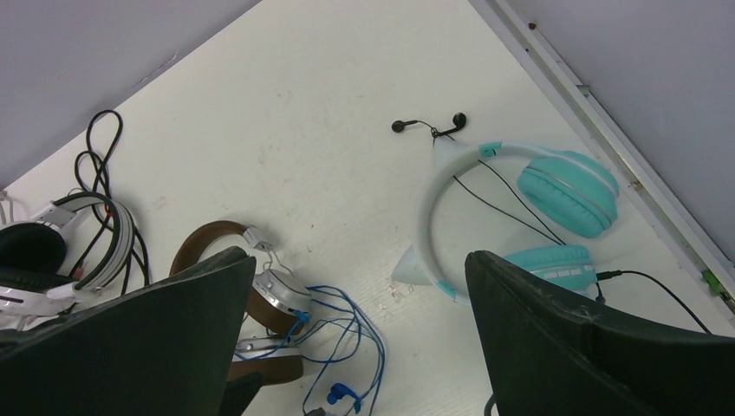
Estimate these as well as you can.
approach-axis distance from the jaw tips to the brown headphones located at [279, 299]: 0.09 m.
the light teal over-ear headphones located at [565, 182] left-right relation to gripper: Right.
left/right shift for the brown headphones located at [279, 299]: Left 0.08 m.
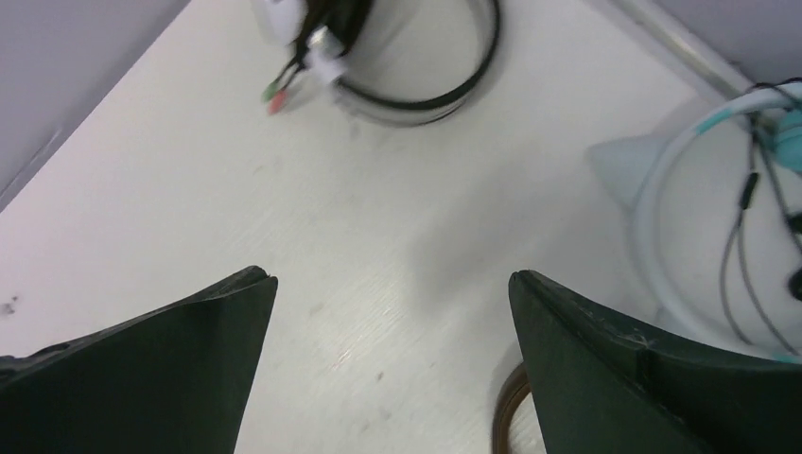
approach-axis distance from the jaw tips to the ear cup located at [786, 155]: 0.12 m.
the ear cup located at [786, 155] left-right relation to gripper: Right.
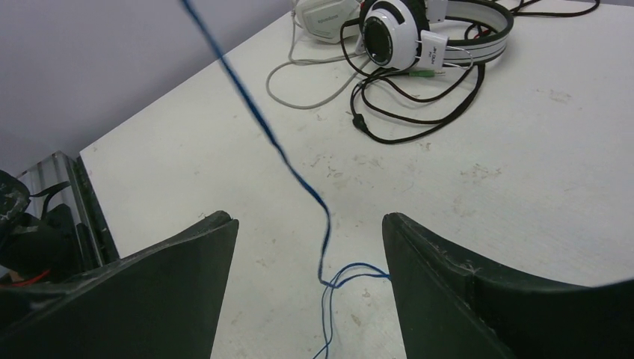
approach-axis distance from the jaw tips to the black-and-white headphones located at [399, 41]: 0.32 m.
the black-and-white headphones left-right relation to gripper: Right.
